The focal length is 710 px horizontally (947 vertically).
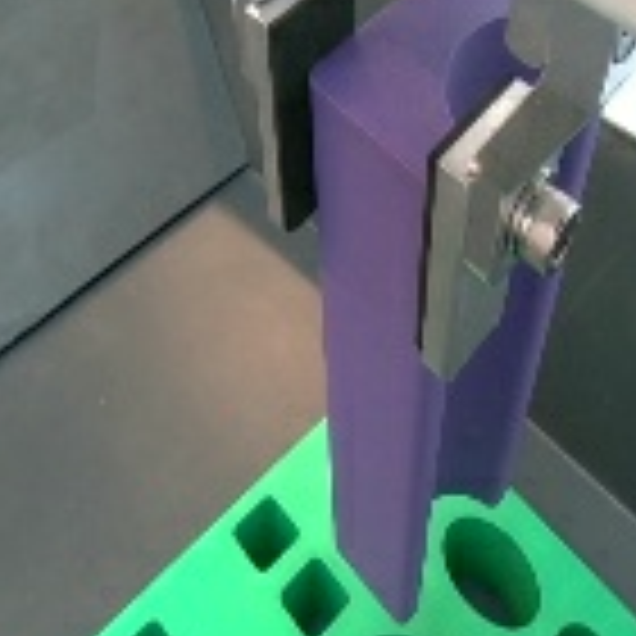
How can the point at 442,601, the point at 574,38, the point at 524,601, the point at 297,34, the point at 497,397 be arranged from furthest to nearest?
the point at 524,601 > the point at 442,601 > the point at 497,397 > the point at 297,34 > the point at 574,38

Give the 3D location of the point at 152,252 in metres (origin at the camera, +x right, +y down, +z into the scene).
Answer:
(-0.128, -0.037, 0.560)

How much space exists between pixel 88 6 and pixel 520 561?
1.429ft

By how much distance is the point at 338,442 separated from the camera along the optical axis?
8.05 inches

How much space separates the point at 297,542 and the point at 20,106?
0.329 metres

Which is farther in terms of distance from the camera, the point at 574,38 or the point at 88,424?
the point at 88,424

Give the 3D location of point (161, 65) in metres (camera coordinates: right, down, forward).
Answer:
(-0.124, -0.149, 0.581)

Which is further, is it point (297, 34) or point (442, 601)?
point (442, 601)

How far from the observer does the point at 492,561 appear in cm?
38.4

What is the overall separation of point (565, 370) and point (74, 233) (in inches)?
13.99

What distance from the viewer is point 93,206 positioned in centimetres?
54.5

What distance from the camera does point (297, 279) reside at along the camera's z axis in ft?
1.764

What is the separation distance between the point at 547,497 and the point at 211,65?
0.372 m

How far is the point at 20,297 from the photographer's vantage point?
51.5 cm

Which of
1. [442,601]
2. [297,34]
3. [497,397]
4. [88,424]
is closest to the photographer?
[297,34]

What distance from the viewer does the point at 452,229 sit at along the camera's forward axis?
113mm

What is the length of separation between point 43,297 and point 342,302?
41.3cm

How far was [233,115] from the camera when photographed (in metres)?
0.604

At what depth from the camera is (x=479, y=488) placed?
23.8cm

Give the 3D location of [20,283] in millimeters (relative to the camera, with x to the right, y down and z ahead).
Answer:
(-212, -17, 516)

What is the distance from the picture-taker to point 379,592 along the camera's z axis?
238 millimetres

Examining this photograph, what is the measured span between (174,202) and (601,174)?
0.327 m

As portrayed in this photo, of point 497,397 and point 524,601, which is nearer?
point 497,397
